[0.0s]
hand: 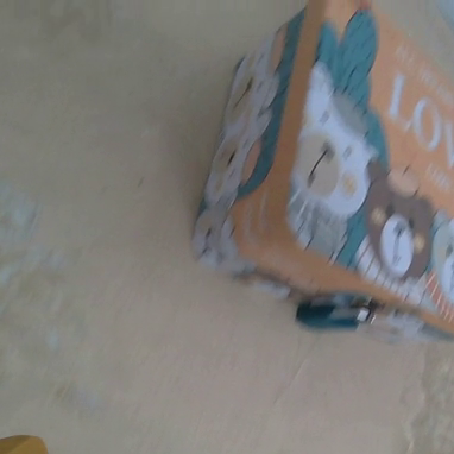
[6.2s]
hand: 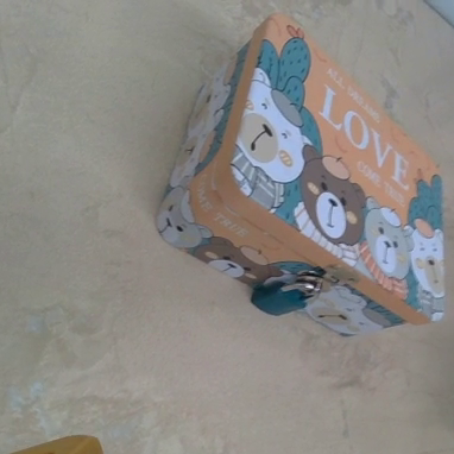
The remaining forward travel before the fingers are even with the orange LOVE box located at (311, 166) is 17.4 cm.
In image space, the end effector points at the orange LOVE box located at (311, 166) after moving up.
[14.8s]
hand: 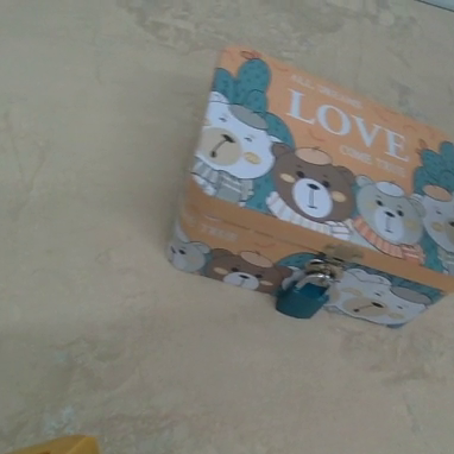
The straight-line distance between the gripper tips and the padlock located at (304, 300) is 18.3 cm.
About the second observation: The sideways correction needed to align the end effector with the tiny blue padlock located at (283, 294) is 0.5 cm to the right.
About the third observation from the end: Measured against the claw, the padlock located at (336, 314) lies right.
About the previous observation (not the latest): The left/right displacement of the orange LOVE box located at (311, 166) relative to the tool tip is 1.9 cm to the right.
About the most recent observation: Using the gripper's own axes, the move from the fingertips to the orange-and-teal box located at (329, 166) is 3.1 cm to the right, 1.6 cm up and 19.7 cm forward.
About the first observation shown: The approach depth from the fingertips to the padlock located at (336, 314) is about 14.1 cm.
